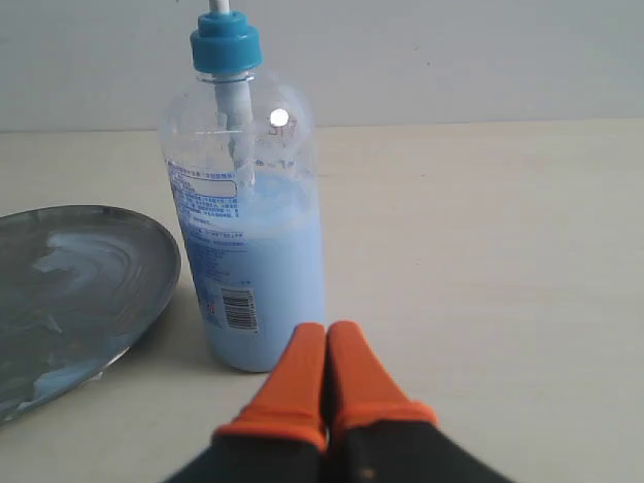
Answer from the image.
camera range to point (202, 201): 0.274 metres.
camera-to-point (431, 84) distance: 0.645 metres.
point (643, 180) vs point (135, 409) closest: Point (135, 409).
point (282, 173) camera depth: 0.272 metres.
